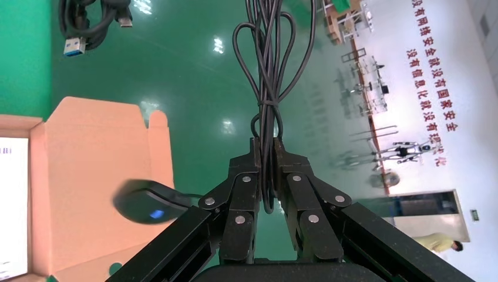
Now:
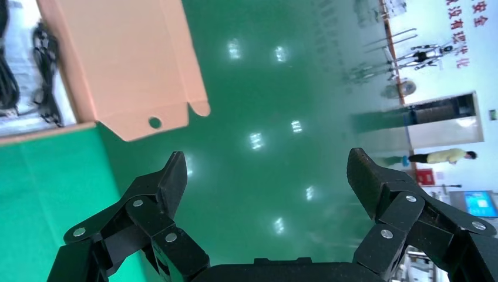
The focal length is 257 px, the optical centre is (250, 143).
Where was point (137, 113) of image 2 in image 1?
[98, 262]
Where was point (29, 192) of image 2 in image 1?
out of view
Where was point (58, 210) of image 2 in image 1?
out of view
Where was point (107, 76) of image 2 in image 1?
[74, 221]
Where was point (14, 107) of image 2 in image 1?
out of view
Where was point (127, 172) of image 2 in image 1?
out of view
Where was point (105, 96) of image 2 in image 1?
[66, 246]
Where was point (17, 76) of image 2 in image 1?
out of view
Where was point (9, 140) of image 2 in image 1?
out of view
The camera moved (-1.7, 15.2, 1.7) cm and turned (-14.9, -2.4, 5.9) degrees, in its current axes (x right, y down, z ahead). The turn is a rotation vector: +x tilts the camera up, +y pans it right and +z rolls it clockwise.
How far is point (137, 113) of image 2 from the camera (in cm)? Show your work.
Same point in image 1: (98, 262)
Lens distortion: small
Corrected for the turn = (98, 262) rotated by (14.9, 2.4, -5.9) degrees = (132, 199)
Disparity in y = 199 - 113 = 86 px
Pixels from centre = 199 - 143 = 56 px
Depth = (focal length * move down - pixels from centre * move ahead) / disparity = (257 * 15.2 - 56 * 1.7) / 86 = (3906.4 - 95.2) / 86 = 3811.2 / 86 = 44.3 cm
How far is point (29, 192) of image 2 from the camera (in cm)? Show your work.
Same point in image 1: out of view, so can't triangulate
Depth by eye: about 35.9 cm
